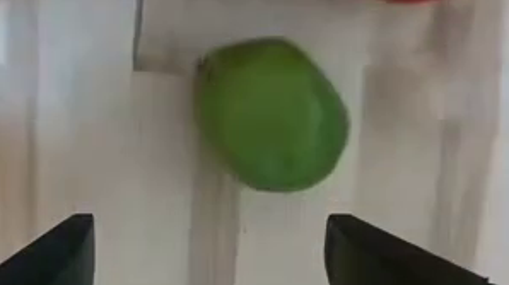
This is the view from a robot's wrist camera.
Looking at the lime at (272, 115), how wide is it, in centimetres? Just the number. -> 4.0
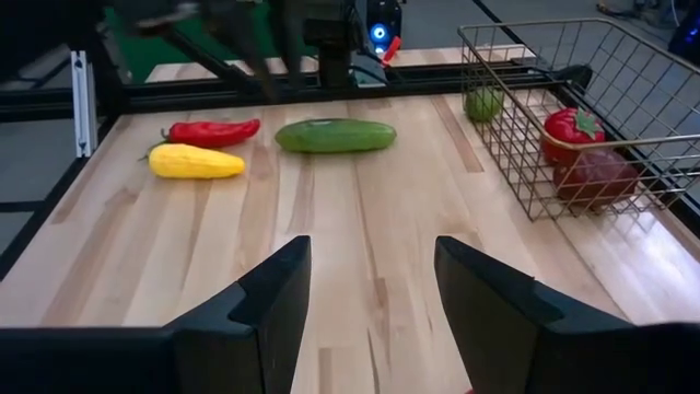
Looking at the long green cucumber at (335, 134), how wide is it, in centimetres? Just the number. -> 4.6
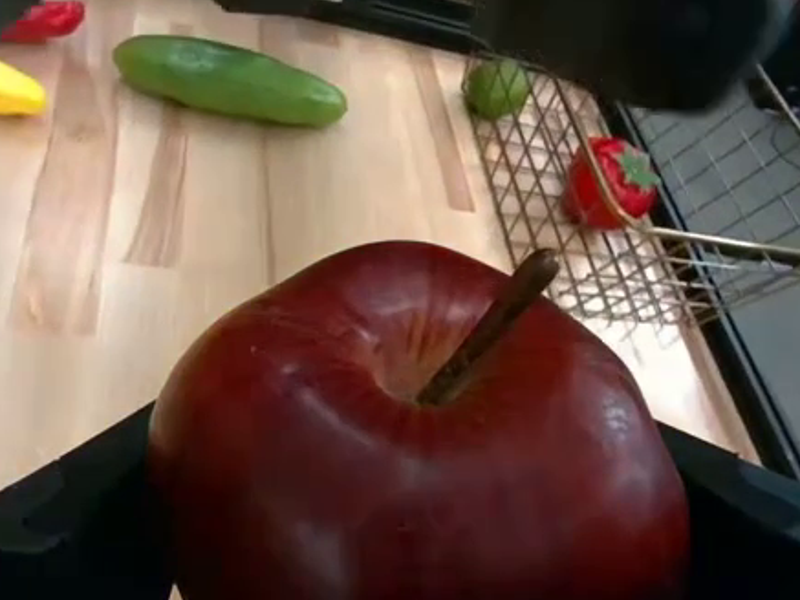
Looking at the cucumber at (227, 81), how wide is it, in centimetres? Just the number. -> 4.8
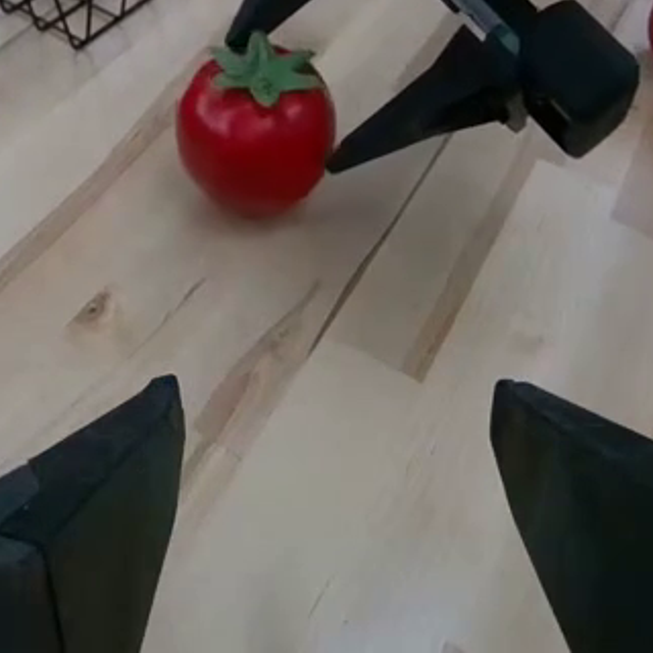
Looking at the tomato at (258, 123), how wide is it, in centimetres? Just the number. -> 6.2
